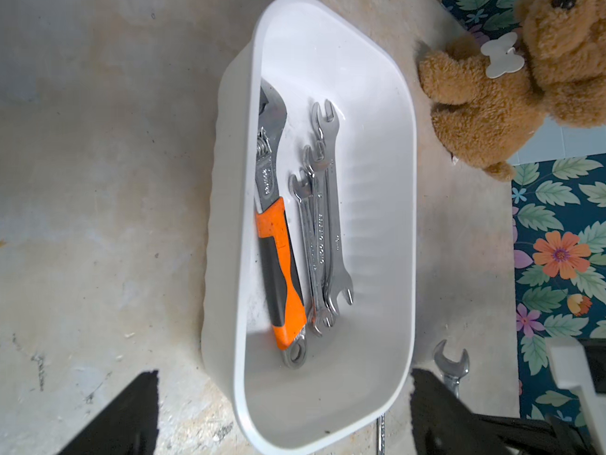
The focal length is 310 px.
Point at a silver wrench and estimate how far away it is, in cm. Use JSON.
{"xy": [326, 123], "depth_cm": 26.9}
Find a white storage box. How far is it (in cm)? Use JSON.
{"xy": [301, 408], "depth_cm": 20.2}
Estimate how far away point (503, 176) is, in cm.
42.8
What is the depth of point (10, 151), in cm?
14.6
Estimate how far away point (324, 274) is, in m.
0.263
